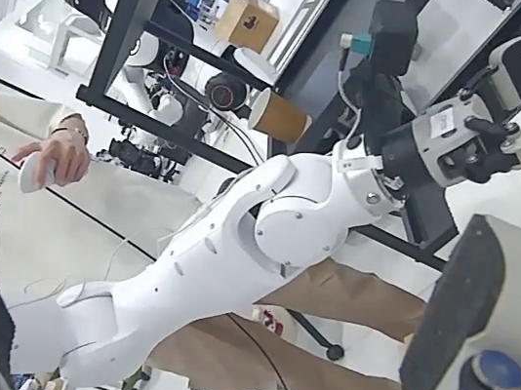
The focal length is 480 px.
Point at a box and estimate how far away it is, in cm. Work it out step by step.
Pixel: (249, 22)
Edge pixels: (225, 10), (271, 35)
Apparent size = sqrt((271 - 225)**2 + (35 - 10)**2) = 52 px
Physical size ~ 18.2 cm
Distance from the camera = focal length * physical size / apparent size = 480 * 18.2 / 52 = 168.0 cm
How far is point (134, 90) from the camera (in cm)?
153.8
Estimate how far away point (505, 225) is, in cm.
9.1
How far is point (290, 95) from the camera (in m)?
0.87
